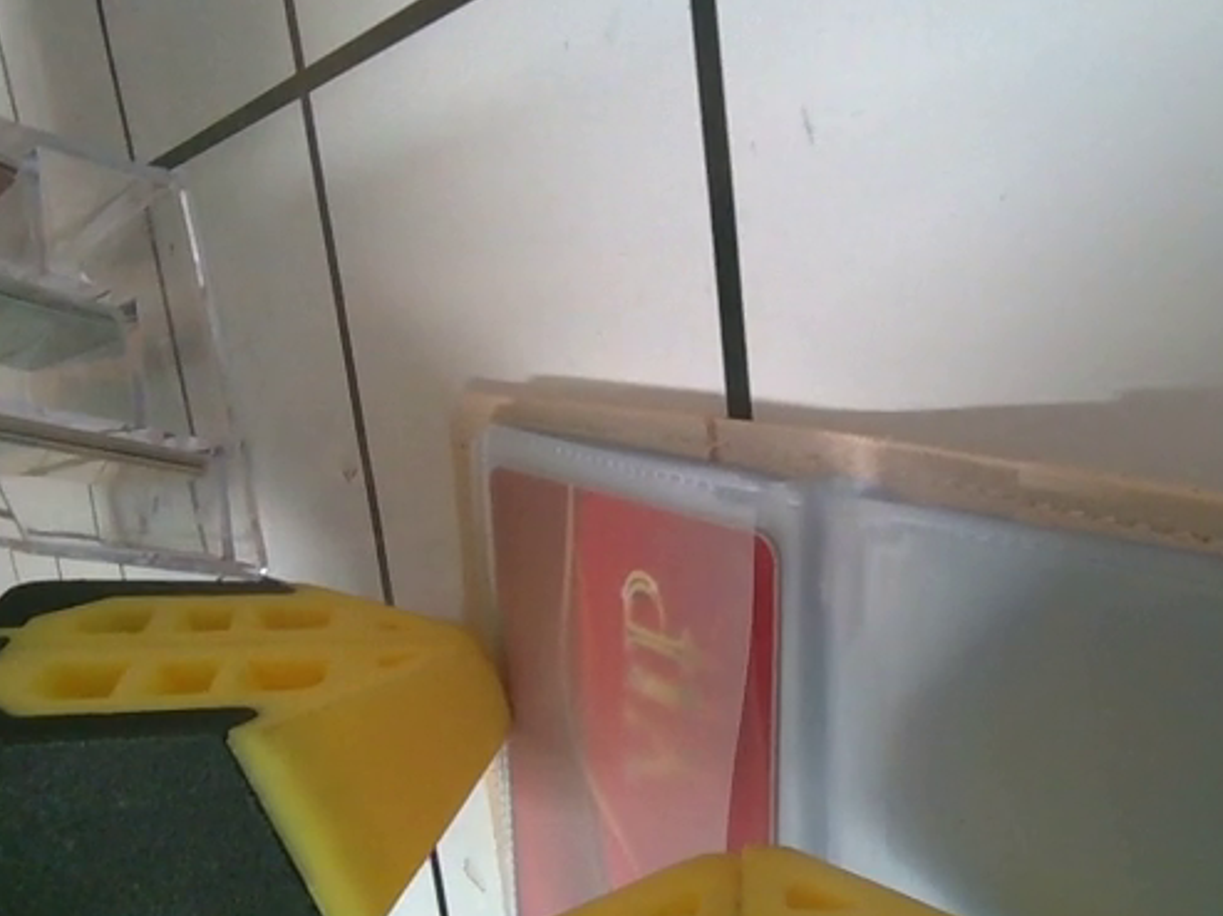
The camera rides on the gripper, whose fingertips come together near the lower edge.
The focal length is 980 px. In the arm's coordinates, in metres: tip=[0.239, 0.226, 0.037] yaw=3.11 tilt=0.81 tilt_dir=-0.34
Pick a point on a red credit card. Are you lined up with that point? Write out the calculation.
Red credit card: pixel (636, 606)
Spot straight below the gripper: (867, 826)
Offset right in the image ≈ -0.036 m
Offset up in the image ≈ 0.018 m
Image right, in the arm's axes = (cos(yaw), sin(yaw)) = (cos(3.11), sin(3.11)) = (-1.000, 0.032)
Image up, in the arm's axes = (-sin(yaw), cos(yaw)) = (-0.032, -1.000)
Move = offset right * image right + offset up * image up = -0.036 * (-1.000, 0.032) + 0.018 * (-0.032, -1.000) = (0.035, -0.019) m
Goal = tip + move = (0.239, 0.226) + (0.035, -0.019) = (0.274, 0.207) m
Distance to move = sqrt(0.035^2 + (-0.019)^2) = 0.040 m
Lined up (within 0.02 m)? 0.040 >= 0.02, so no
